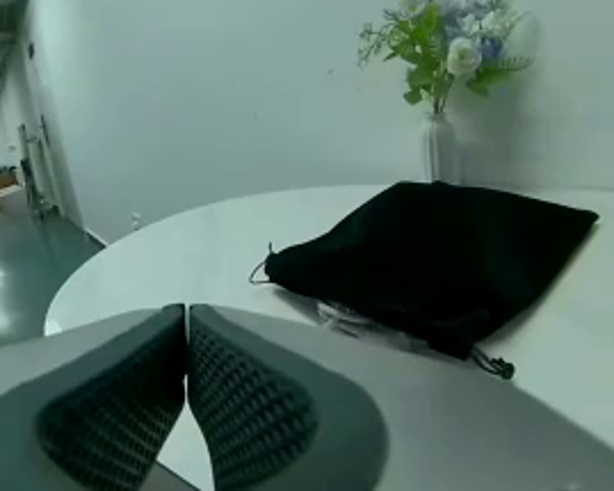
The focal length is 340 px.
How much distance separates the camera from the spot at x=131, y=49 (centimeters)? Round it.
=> 111 cm
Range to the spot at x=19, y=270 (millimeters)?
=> 2189 mm
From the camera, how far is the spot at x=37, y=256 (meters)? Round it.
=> 2.40 m
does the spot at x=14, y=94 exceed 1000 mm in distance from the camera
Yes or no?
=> yes
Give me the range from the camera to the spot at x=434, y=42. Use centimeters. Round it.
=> 43 cm
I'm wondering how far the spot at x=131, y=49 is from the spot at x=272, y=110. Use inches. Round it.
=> 32 in
